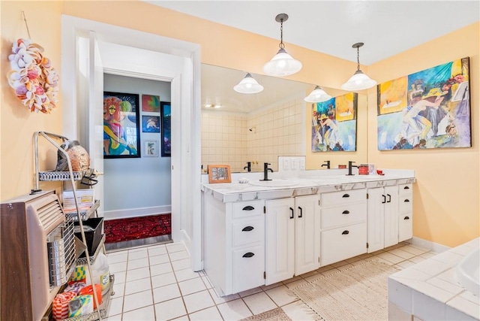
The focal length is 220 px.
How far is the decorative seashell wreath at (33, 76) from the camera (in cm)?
104.2
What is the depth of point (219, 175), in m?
2.154
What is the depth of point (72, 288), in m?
1.419
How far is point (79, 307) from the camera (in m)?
1.273
